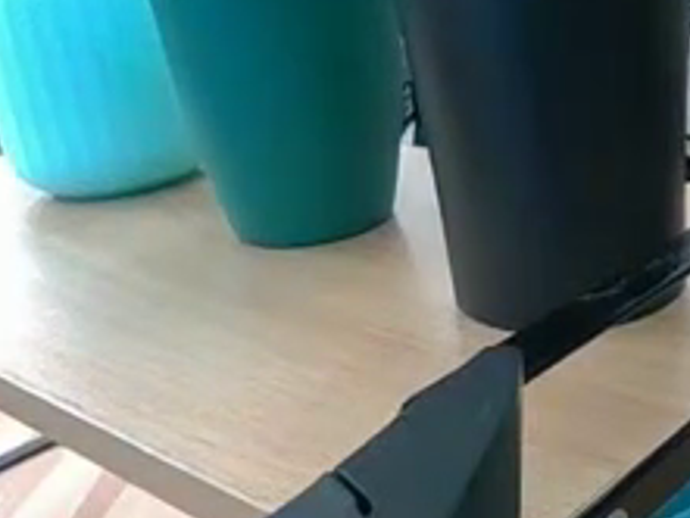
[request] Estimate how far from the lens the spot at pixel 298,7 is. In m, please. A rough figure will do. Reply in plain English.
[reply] The distance between the lens and the spot at pixel 298,7 is 0.30 m.
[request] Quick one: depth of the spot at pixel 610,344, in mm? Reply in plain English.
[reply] The spot at pixel 610,344 is at a depth of 219 mm.
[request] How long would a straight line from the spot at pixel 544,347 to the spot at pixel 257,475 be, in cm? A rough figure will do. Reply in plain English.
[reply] Straight-line distance, the spot at pixel 544,347 to the spot at pixel 257,475: 6 cm.
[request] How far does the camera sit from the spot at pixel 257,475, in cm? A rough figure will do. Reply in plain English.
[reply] The spot at pixel 257,475 lies at roughly 19 cm from the camera.
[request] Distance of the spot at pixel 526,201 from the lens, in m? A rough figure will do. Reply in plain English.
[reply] Looking through the camera, the spot at pixel 526,201 is about 0.22 m away.
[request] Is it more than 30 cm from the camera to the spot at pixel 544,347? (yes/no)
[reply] no
